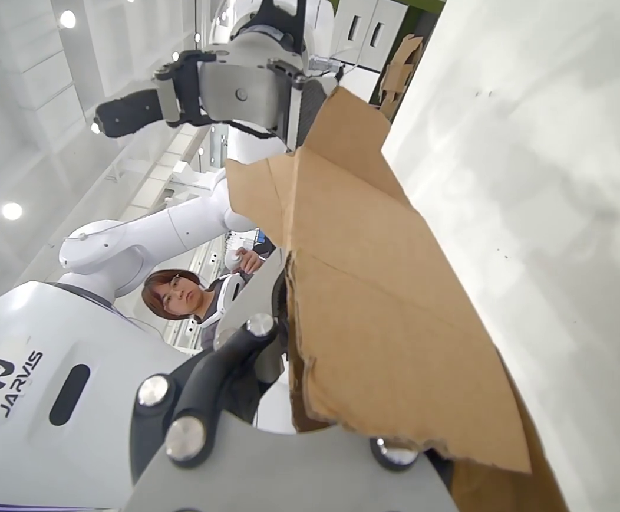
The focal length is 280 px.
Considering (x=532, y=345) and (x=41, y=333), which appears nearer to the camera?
(x=532, y=345)

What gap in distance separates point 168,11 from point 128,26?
1191 mm

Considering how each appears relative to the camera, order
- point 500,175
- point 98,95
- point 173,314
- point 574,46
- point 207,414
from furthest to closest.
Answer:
point 98,95 > point 173,314 > point 500,175 > point 574,46 > point 207,414

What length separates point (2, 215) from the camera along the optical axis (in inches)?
133.00

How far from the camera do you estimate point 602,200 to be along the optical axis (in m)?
0.16

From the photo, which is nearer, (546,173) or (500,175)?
(546,173)

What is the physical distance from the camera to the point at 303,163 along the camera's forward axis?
122 millimetres

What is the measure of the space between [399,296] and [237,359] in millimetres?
50

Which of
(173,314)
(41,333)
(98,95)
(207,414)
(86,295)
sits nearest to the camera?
(207,414)

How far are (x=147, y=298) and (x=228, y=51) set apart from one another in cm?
101.2

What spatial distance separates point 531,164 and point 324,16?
0.766 ft

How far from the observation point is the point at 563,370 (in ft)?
0.57

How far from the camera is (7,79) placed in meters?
3.16

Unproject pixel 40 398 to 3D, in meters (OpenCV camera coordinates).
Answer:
(-0.306, 0.162, 0.293)

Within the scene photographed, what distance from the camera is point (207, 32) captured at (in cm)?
596.5

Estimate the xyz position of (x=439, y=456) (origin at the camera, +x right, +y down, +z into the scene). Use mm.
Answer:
(28, 44, 61)

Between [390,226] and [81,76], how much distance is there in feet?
19.42

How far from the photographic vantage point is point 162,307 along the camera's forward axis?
1.00 meters

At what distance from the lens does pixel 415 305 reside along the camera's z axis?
8.6 centimetres

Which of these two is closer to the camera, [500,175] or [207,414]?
[207,414]

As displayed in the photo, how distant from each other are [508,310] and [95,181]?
6.06 m

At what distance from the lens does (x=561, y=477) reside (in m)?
0.16

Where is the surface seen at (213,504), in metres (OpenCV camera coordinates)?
(-0.018, 0.047, 0.051)
